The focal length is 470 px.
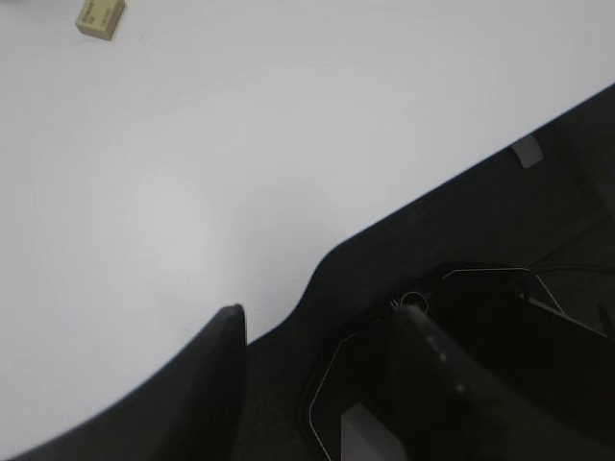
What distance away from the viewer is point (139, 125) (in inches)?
12.36

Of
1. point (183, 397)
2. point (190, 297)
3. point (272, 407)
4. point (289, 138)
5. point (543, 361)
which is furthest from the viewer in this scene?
point (272, 407)

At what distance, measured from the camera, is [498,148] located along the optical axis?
329mm

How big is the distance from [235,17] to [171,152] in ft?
0.36

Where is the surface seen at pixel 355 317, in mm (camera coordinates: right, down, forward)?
(98, 213, 962)

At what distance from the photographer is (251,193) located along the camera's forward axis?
0.31 metres

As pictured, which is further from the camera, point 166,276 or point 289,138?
point 289,138

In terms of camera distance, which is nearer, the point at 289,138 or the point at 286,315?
the point at 286,315

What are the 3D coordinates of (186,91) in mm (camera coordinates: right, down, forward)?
(-81, -82, 322)

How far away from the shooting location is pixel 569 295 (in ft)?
3.31

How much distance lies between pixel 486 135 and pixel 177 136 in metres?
0.21

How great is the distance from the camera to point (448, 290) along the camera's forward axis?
90.5cm

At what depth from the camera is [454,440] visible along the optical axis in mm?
74

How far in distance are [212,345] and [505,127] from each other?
299 millimetres

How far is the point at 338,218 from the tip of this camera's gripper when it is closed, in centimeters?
19.2

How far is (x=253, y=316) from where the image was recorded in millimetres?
291

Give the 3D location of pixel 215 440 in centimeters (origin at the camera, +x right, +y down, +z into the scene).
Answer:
(-1.7, 4.4, 9.2)

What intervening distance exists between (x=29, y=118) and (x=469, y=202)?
91.1cm

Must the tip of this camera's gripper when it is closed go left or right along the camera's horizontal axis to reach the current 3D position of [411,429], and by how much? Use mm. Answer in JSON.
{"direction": "right", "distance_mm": 20}

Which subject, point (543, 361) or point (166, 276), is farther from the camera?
point (543, 361)

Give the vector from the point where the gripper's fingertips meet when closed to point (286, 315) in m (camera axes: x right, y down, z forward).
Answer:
(-0.015, 0.032, 0.172)

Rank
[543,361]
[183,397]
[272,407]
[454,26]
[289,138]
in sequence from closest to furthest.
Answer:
[183,397], [289,138], [454,26], [543,361], [272,407]

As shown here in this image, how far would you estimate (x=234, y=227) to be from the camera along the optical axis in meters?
0.30

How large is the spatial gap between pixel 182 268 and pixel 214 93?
12.0cm

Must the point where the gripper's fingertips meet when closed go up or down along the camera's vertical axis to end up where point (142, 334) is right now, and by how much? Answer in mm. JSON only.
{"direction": "down", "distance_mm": 41}

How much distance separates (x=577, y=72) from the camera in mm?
348

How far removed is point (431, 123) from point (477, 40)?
0.08 metres
